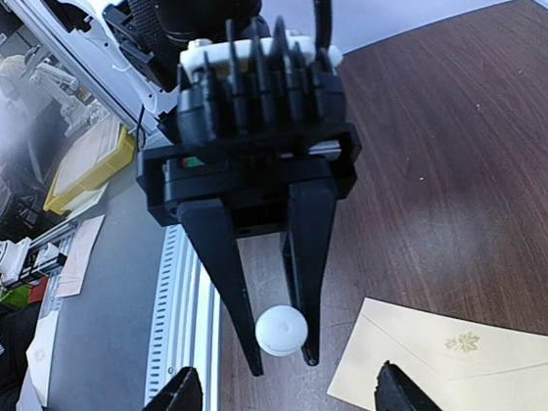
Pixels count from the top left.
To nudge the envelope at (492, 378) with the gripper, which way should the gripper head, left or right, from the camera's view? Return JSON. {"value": "right"}
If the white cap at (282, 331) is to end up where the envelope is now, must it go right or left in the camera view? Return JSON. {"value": "right"}
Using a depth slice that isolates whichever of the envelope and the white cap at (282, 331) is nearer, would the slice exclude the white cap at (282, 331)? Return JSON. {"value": "no"}
